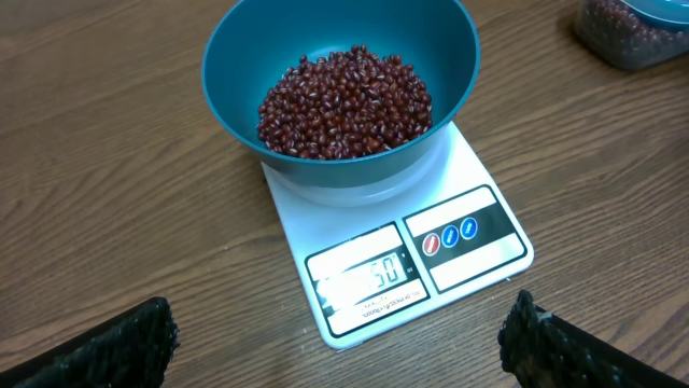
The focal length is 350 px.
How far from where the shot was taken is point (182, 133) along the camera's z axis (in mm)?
321

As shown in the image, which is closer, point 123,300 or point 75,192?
point 123,300

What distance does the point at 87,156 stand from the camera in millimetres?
318

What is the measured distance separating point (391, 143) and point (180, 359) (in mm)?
201

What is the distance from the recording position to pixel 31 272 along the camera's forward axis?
0.269 meters

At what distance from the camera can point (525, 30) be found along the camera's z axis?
345mm

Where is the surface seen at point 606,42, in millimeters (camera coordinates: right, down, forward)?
(226, -132, 300)

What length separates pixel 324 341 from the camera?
0.218 meters

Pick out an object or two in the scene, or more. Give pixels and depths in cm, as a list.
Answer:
- scale (479, 233): 23.7 cm
- bowl (245, 49): 24.9 cm
- beans (345, 102): 25.0 cm

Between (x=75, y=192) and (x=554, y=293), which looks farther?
(x=75, y=192)

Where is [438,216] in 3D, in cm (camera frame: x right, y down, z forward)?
(6.4, 1.5, 24.2)

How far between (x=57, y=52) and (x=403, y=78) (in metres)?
0.398

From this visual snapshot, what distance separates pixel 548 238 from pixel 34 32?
58.0cm

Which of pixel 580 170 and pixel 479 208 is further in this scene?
pixel 580 170

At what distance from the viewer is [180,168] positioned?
0.303 m

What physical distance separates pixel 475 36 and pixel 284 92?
5.40 inches

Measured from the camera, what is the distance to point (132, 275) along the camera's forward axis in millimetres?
262

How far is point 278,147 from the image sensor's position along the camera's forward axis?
240 mm
